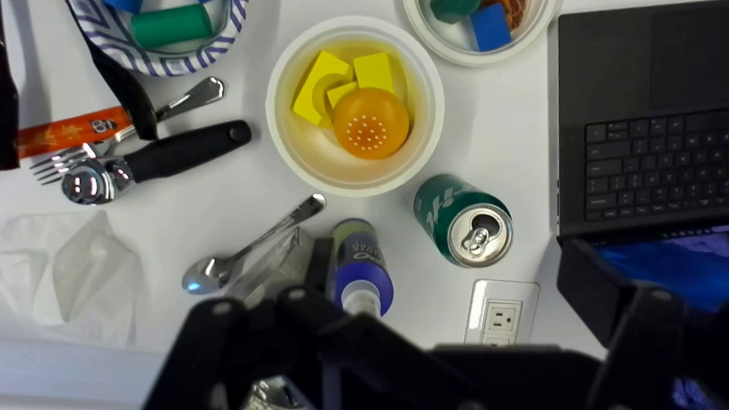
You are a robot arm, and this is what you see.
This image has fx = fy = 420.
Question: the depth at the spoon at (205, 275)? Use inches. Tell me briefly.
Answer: The distance from the camera to the spoon at (205, 275) is 17.1 in.

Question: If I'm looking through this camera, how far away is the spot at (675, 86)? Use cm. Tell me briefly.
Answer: Relative to the camera, the spot at (675, 86) sits at a depth of 43.0 cm.

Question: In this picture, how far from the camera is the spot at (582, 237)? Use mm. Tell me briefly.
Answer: From the lens, the spot at (582, 237) is about 462 mm away.

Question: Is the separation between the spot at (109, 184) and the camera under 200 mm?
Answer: No.

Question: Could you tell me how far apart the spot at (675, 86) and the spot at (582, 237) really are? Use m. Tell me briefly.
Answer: The spot at (582, 237) lies at a distance from the spot at (675, 86) of about 0.179 m.

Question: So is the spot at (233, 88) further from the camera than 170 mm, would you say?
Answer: Yes.

